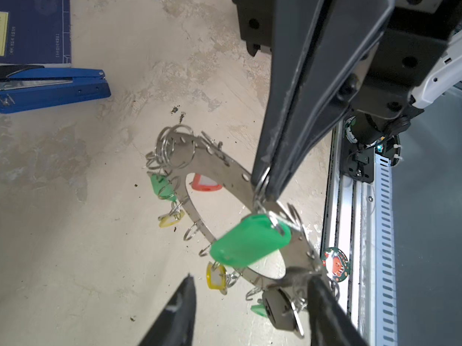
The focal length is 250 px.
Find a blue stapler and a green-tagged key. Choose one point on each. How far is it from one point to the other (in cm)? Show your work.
Blue stapler: at (47, 89), depth ≈ 37.0 cm
Green-tagged key: at (250, 243), depth ≈ 10.8 cm
Difference in the image plane ≈ 32.2 cm
Depth difference = 37.0 − 10.8 = 26.2 cm
Straight-line distance = √(difference in the image plane² + depth difference²) = √(32.2² + 26.2²) = 41.5 cm
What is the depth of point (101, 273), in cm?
32.2
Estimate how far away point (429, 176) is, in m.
0.546
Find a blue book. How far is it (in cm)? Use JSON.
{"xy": [18, 19], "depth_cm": 42.7}
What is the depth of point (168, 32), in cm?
52.3
